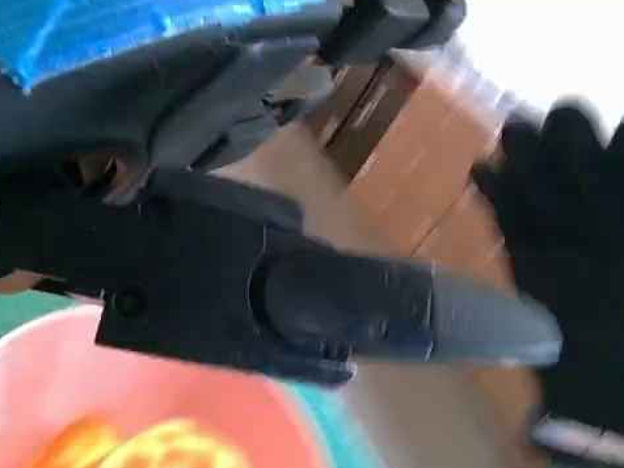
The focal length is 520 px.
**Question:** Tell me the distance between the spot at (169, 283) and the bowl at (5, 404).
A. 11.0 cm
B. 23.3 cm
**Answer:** B

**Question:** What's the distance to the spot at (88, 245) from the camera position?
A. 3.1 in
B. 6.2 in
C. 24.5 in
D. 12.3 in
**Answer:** A

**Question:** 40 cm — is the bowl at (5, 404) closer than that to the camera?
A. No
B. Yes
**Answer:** B

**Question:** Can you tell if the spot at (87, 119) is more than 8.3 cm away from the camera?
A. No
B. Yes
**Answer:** A

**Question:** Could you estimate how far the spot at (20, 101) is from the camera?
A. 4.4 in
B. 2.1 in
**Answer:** B

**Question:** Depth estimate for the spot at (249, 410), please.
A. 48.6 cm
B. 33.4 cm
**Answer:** B

